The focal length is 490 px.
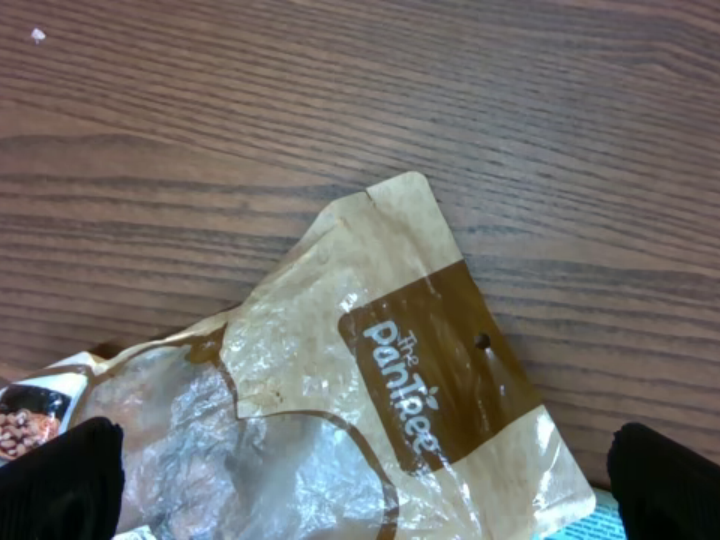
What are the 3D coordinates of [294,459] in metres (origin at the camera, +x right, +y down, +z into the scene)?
(-0.026, 0.077, 0.198)

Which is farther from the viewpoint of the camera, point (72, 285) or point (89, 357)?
point (72, 285)

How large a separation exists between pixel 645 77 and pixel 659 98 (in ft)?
0.04

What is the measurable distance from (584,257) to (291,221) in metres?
0.13

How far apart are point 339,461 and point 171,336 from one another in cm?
8.7

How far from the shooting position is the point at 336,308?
18.9 centimetres

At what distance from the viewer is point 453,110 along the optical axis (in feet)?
0.69

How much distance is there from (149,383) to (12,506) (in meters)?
0.14

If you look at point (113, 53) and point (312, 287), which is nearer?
point (312, 287)

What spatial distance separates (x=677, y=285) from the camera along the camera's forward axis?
0.20 meters

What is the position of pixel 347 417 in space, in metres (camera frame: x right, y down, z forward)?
(-0.005, 0.059, 0.195)

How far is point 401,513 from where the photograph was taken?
7.73 inches

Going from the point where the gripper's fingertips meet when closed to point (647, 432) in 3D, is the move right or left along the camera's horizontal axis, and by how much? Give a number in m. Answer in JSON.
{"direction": "right", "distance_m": 0.048}

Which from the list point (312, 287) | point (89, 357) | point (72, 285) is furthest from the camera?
point (72, 285)

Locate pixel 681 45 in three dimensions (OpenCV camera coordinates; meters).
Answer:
(0.136, -0.095, 0.198)

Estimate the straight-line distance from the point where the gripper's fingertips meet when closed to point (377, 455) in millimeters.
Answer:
107

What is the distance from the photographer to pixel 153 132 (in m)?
0.22

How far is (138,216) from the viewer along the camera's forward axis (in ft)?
0.74

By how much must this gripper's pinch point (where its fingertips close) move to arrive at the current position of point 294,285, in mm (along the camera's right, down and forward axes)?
(-28, -28, 95)

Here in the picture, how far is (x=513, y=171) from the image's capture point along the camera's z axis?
208 mm

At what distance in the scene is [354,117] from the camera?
214 millimetres

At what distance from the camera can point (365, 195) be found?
20.3 centimetres

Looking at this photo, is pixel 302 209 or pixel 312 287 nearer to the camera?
pixel 312 287

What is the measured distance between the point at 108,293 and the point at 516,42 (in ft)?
0.70

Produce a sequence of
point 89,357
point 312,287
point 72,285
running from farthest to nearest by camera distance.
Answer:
point 72,285, point 89,357, point 312,287

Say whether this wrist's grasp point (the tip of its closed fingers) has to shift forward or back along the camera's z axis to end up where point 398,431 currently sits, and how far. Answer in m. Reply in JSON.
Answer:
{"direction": "forward", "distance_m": 0.095}

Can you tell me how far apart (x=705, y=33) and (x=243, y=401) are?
0.796 feet
